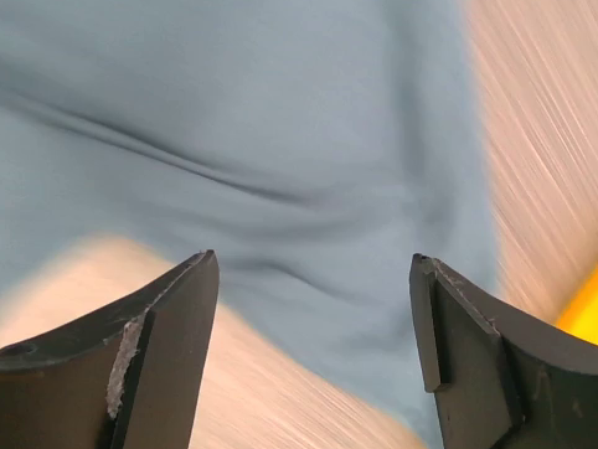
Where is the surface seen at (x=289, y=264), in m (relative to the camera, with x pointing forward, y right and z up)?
(0.316, -0.006, -0.026)

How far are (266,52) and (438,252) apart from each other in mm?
196

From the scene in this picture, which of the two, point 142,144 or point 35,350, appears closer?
point 35,350

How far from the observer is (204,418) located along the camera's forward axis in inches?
11.97

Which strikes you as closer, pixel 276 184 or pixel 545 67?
pixel 276 184

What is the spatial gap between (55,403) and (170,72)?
23.4 centimetres

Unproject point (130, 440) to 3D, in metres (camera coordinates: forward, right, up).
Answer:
(0.087, -0.029, -0.038)

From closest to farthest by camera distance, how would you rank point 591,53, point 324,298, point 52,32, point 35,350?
point 35,350 → point 52,32 → point 324,298 → point 591,53

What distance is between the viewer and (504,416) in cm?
7.7

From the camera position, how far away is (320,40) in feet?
0.99

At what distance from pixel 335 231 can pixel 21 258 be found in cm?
18.2

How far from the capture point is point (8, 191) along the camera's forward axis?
24.4cm

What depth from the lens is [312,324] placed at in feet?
1.08

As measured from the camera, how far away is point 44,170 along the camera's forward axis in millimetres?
249

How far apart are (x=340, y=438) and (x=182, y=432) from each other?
262 mm

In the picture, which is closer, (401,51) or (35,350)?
(35,350)

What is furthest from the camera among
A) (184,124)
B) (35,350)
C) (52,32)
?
(184,124)

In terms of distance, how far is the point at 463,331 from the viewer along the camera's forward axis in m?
0.10

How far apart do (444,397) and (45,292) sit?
0.22 meters

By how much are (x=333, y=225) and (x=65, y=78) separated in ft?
0.58

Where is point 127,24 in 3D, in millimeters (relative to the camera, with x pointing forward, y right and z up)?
(255, -90, 105)

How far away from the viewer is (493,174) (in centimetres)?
38.5

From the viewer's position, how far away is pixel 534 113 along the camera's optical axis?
39.6 centimetres
